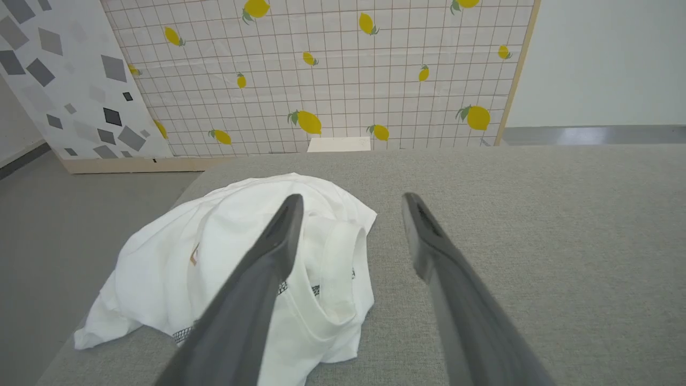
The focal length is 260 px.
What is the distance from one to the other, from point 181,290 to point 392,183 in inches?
10.56

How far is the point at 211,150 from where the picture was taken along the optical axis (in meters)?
1.043

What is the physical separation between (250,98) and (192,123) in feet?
0.851

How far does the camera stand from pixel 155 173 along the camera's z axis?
1.126 metres

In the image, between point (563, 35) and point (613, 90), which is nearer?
point (563, 35)

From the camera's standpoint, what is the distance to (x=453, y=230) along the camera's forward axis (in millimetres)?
283

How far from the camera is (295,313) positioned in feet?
0.594

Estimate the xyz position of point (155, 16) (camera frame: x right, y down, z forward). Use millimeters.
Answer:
(-558, -502, 764)

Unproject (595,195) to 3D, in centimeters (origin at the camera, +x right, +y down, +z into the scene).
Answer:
(31.3, 1.5, 31.2)

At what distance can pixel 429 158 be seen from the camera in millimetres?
415

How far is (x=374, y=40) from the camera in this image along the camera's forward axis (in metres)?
0.784

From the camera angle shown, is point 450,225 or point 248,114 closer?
point 450,225

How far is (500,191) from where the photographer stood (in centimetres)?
33.1

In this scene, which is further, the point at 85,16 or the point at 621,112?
the point at 621,112

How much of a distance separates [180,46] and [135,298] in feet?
2.837

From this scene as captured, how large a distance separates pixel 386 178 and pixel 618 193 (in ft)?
0.953

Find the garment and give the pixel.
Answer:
(225, 240)

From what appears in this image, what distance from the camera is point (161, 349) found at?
0.213 m
